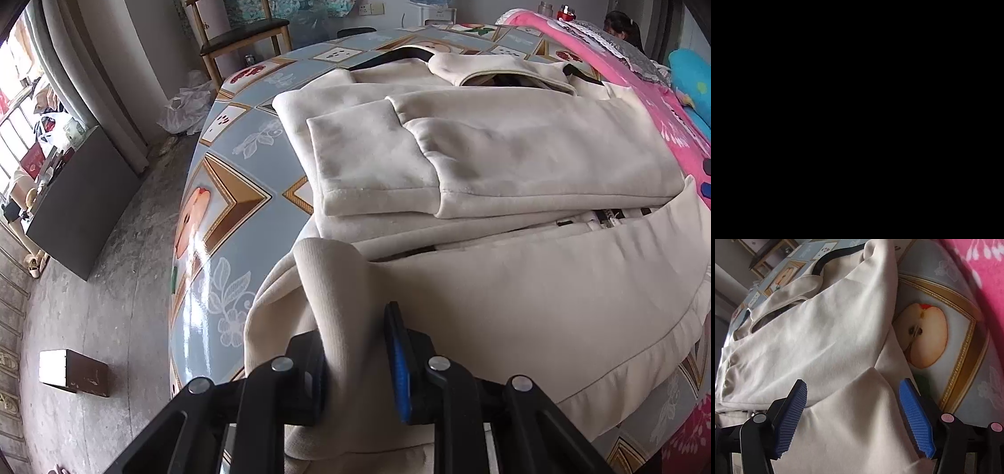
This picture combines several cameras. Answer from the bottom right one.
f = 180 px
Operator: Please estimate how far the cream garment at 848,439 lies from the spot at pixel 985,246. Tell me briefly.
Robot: They're about 26.3 centimeters apart.
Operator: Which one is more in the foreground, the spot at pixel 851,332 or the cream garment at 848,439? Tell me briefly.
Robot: The cream garment at 848,439 is closest.
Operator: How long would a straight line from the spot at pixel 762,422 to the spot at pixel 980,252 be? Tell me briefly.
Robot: Estimated: 25.9 centimeters.
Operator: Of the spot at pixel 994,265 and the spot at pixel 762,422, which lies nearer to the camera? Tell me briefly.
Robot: Going with the spot at pixel 762,422.
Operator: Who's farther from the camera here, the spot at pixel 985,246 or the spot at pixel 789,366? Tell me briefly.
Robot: That would be the spot at pixel 789,366.
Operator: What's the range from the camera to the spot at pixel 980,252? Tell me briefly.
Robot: It's about 15.3 centimeters away.
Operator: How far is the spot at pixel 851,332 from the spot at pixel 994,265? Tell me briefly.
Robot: The distance is about 18.3 centimeters.
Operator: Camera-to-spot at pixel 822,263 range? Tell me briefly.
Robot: It's roughly 27.5 centimeters from the lens.
